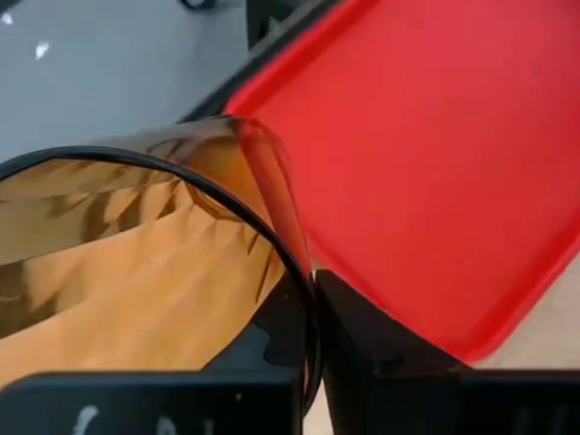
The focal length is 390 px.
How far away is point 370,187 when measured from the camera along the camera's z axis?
1.340ft

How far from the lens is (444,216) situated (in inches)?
16.03

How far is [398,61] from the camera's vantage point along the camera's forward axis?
0.44 metres

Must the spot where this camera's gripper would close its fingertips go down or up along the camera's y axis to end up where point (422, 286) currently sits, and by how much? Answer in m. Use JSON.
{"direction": "down", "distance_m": 0.049}

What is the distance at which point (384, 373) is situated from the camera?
5.6 cm

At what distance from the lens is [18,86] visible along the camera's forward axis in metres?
1.22

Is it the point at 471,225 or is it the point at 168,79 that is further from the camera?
the point at 168,79

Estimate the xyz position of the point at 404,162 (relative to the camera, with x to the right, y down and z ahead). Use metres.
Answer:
(0.120, -0.058, 0.416)

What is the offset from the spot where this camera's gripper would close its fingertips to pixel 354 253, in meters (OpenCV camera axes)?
(0.059, 0.016, 0.284)

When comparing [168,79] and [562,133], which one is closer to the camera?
[562,133]

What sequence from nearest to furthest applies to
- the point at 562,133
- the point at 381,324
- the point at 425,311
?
the point at 381,324, the point at 425,311, the point at 562,133

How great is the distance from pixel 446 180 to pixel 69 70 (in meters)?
1.29

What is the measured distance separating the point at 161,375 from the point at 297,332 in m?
0.04

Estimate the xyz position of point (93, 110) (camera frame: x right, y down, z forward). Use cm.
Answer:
(-63.0, -34.3, 122.4)

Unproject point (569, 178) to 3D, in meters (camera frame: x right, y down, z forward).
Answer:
(0.299, -0.042, 0.427)

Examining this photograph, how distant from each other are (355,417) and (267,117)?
37.6 cm

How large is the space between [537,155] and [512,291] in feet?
0.50

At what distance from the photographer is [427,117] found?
42.9 cm

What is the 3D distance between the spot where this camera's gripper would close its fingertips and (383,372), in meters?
0.05

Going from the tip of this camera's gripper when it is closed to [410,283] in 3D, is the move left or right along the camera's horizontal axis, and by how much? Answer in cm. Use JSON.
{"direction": "right", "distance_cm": 11.3}

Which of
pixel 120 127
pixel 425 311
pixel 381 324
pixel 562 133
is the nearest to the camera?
pixel 381 324

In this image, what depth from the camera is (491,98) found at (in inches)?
17.29

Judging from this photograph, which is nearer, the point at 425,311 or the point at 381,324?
the point at 381,324

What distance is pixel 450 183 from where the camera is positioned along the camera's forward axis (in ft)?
1.36

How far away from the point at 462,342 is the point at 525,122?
248 millimetres

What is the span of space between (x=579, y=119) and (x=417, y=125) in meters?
0.18

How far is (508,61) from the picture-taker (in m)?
0.45
